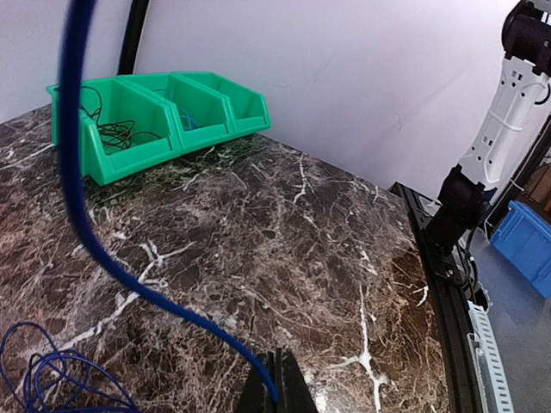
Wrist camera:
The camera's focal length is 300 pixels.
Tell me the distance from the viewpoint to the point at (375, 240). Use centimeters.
41.8

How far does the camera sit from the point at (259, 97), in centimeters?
54.1

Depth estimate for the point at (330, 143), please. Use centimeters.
64.3

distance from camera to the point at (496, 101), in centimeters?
29.8

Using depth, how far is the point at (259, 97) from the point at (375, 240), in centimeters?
33.7

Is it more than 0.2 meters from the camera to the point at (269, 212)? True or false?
true

